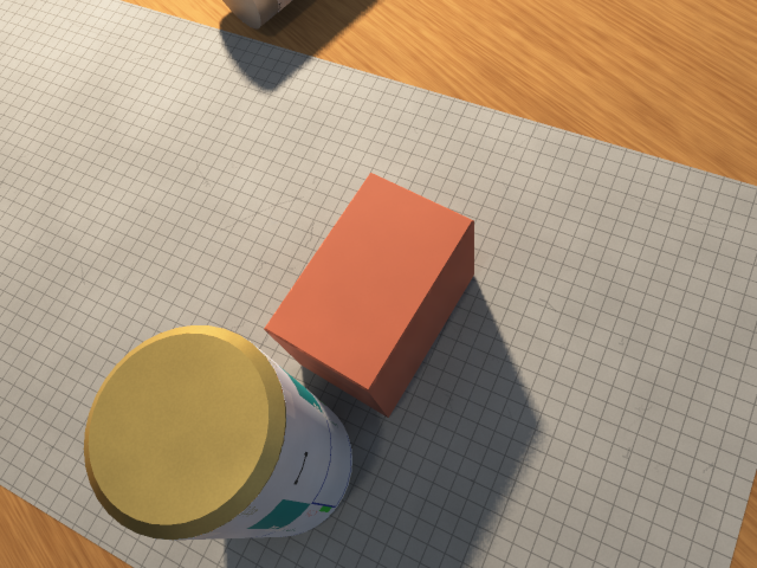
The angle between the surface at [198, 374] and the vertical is 90 deg.
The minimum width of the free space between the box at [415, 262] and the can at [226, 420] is 0.011m.
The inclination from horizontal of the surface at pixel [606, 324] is 0 deg.
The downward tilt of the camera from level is 67 deg.
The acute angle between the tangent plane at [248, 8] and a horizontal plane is 90 deg.
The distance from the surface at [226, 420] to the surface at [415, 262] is 0.110m.
